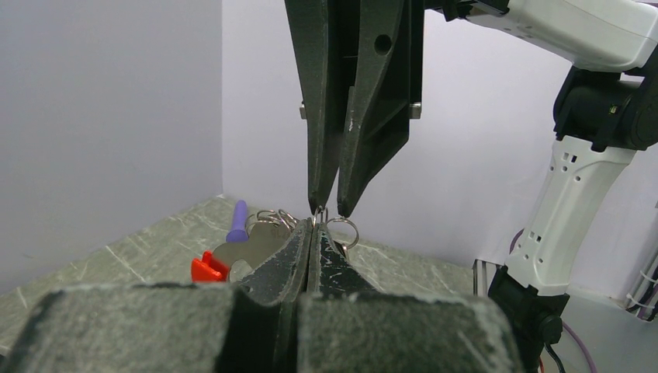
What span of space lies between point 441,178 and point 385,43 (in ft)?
2.063

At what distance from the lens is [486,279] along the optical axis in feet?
2.310

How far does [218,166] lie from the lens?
948 mm

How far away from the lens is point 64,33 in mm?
525

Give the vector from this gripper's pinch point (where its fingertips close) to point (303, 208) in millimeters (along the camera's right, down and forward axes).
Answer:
(-59, 36, 754)

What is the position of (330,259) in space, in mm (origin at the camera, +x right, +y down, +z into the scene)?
(1, 21, 98)

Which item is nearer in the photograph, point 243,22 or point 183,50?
point 183,50

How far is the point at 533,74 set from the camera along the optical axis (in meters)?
0.621

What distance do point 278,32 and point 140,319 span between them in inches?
33.42

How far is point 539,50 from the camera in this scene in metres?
0.607

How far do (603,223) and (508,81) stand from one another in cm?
33.6

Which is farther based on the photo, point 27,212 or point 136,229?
point 136,229

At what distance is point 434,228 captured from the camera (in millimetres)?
782

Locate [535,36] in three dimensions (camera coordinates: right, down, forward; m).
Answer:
(0.188, -0.138, 0.300)

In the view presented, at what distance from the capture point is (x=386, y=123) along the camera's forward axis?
19.2 centimetres

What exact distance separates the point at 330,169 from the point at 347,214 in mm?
26

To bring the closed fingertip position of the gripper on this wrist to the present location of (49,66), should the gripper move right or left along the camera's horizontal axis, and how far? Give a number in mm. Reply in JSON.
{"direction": "left", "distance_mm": 429}

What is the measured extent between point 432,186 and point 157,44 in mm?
657

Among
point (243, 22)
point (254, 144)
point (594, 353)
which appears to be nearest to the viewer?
point (594, 353)

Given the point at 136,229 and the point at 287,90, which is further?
the point at 287,90

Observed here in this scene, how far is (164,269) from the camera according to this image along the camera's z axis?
624 millimetres

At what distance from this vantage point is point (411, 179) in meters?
0.767

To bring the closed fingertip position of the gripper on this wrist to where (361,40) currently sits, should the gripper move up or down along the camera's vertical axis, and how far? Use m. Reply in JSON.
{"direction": "up", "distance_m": 0.087}

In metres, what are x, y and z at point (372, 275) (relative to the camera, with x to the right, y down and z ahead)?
(0.089, 0.176, 0.680)

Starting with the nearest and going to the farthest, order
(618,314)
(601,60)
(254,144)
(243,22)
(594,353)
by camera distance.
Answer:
(601,60) < (594,353) < (618,314) < (243,22) < (254,144)

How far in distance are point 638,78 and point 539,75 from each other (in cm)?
31.0

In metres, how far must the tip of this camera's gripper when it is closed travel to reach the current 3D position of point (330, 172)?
0.032
